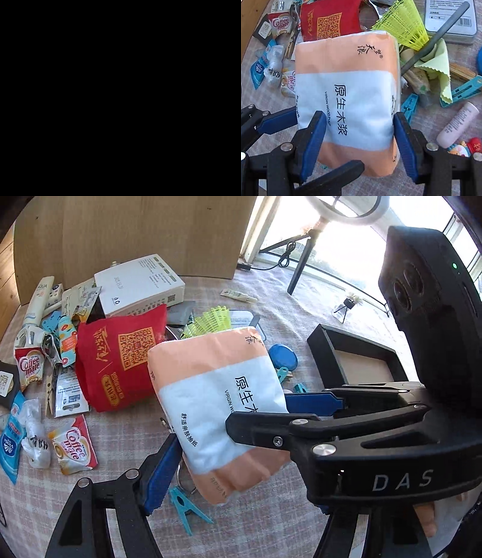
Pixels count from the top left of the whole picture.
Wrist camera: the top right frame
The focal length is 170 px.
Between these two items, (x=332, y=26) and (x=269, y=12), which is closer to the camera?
(x=332, y=26)

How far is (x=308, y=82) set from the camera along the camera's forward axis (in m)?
0.126

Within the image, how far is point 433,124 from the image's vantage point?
17.9 centimetres

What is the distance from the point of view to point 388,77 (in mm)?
105

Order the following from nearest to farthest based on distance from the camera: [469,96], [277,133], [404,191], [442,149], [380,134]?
1. [442,149]
2. [380,134]
3. [469,96]
4. [404,191]
5. [277,133]

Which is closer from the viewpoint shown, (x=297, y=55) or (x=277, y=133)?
(x=297, y=55)

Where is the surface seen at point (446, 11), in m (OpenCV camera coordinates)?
(0.104, -0.099, 0.160)

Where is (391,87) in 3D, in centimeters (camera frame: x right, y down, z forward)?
(2.0, -0.7, 10.8)

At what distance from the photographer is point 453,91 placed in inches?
6.24

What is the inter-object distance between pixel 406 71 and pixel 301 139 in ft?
0.419

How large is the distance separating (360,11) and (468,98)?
206 mm

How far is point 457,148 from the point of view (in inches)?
5.92

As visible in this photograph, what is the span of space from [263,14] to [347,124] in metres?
0.508

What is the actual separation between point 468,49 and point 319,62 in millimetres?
174

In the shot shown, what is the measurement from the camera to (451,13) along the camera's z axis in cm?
15.8

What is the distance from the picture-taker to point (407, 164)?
3.28 inches

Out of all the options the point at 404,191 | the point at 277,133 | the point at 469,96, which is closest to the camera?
the point at 469,96

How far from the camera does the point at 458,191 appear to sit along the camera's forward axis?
151 mm

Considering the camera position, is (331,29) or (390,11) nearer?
(390,11)

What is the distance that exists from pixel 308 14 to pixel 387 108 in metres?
0.178

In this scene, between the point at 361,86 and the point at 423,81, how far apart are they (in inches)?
3.57

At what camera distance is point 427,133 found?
18.0 centimetres

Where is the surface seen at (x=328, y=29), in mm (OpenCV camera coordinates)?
(-38, -79, 179)
